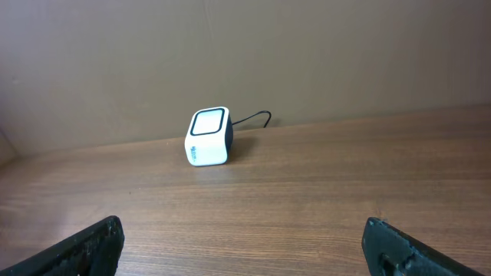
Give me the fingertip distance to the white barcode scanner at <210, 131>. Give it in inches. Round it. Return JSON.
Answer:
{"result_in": 17}
